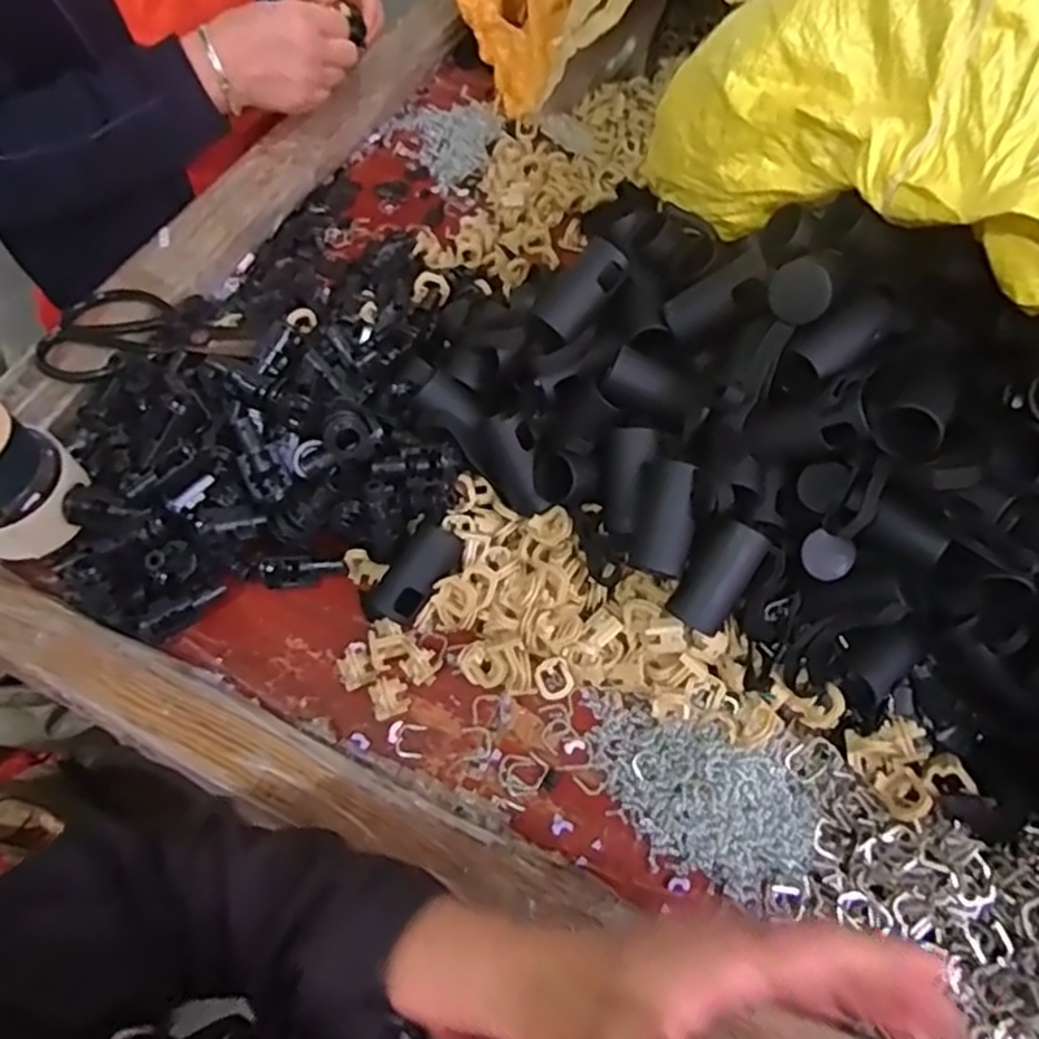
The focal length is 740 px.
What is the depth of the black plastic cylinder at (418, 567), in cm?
45.4
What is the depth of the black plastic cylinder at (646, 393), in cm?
42.8
